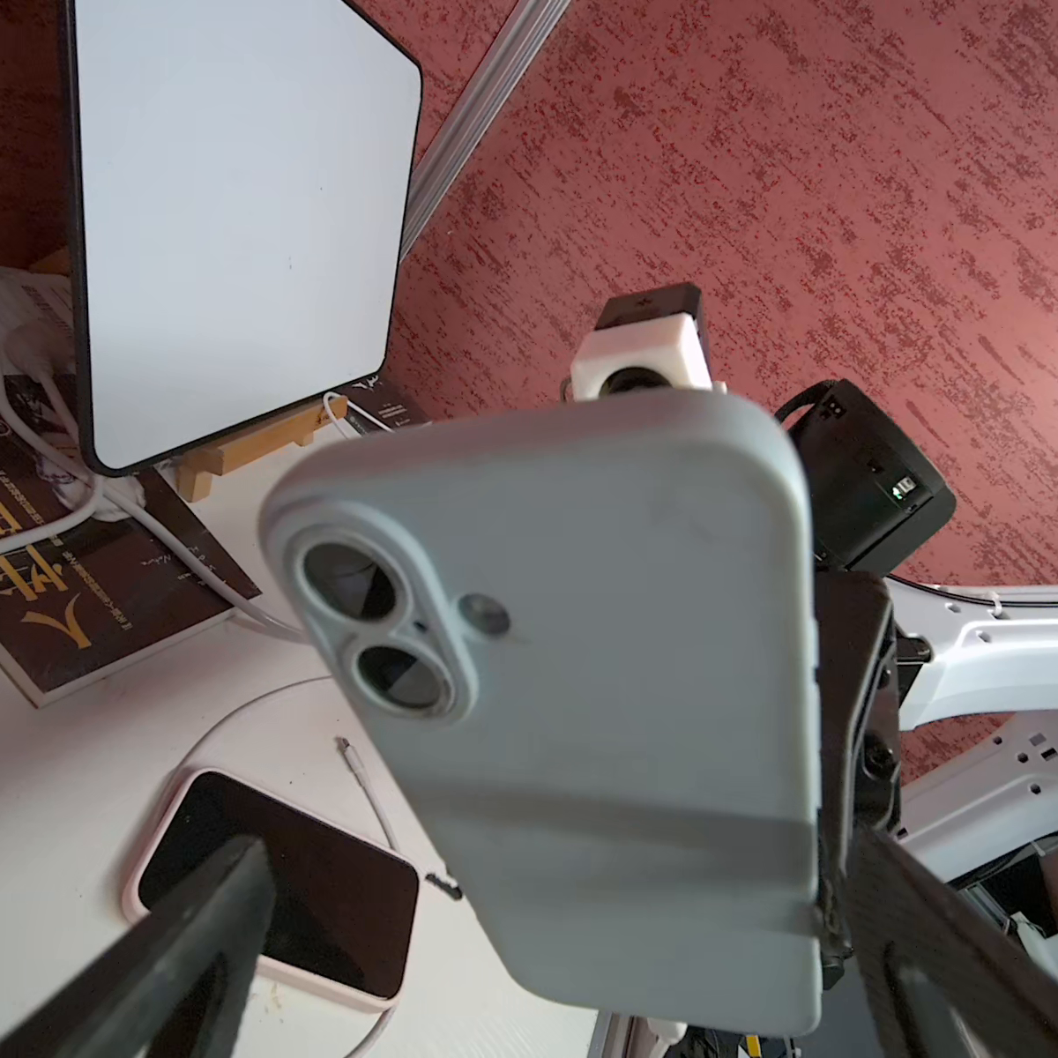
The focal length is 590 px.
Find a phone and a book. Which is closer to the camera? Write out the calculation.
Phone: at (541, 578), depth ≈ 7.2 cm
Book: at (78, 604), depth ≈ 33.1 cm
Compare the depths: 7.2 < 33.1
Closer to the camera: phone
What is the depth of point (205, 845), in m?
0.301
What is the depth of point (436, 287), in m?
0.798
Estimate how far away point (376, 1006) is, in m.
0.317
